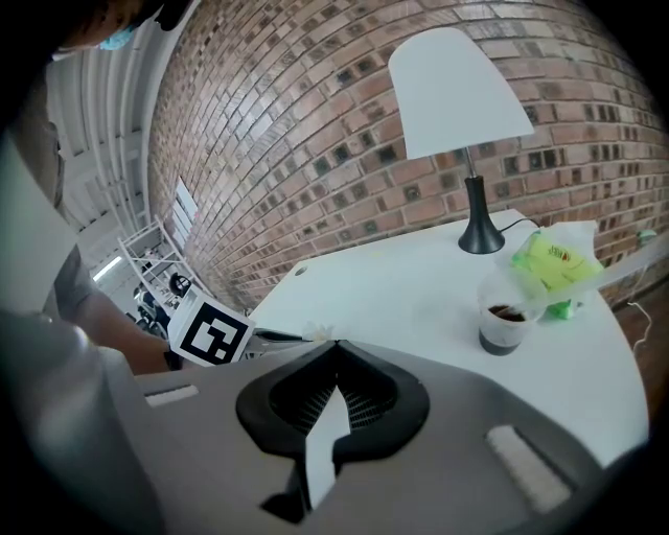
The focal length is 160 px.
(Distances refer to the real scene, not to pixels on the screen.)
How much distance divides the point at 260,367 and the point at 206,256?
1661 mm

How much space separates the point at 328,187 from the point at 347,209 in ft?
0.306

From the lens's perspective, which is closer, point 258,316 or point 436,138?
point 436,138

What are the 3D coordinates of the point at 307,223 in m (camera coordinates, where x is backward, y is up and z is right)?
(-0.586, 0.158, -0.110)

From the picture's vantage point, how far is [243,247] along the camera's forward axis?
0.865 m

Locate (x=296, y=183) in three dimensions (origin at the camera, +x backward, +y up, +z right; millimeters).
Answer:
(-505, 282, -140)

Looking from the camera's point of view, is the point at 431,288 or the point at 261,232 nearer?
the point at 431,288

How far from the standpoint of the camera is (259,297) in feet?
3.914

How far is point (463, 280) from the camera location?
0.715 ft

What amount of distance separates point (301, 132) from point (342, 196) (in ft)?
0.793

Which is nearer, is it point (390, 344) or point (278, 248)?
point (390, 344)

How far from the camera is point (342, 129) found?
353 millimetres

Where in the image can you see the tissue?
(317, 332)

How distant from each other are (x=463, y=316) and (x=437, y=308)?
0.040m

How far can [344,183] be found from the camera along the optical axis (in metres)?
0.447

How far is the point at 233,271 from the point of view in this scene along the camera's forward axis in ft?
3.682

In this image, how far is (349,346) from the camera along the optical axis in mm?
95

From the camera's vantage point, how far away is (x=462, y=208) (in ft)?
1.154
